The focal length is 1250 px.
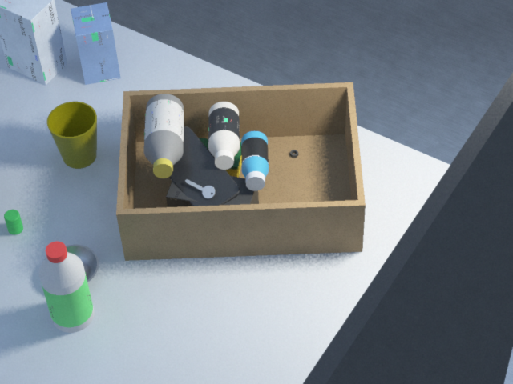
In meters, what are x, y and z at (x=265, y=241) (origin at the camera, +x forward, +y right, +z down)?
(1.963, 0.015, 0.078)

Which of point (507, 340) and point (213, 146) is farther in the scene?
point (507, 340)

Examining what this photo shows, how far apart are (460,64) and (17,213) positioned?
1773mm

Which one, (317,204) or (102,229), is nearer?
(317,204)

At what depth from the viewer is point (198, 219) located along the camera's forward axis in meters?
1.915

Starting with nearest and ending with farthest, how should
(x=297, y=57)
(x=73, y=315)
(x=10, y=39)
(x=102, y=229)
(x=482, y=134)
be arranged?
(x=482, y=134) → (x=73, y=315) → (x=102, y=229) → (x=10, y=39) → (x=297, y=57)

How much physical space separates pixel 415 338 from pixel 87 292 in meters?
0.555

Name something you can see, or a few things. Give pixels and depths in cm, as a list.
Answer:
- cup (74, 133): 213.4 cm

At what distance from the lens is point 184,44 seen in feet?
11.617

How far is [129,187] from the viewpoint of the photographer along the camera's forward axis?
78.91 inches

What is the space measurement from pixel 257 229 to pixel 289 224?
51mm

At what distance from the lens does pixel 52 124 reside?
2.083 m

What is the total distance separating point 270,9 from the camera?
11.883 feet

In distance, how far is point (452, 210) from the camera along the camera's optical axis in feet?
4.740

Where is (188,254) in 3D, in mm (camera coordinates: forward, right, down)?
(1984, -108, 99)

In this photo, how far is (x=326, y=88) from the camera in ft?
6.747

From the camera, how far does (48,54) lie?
2.211 meters

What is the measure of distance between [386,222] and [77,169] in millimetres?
532
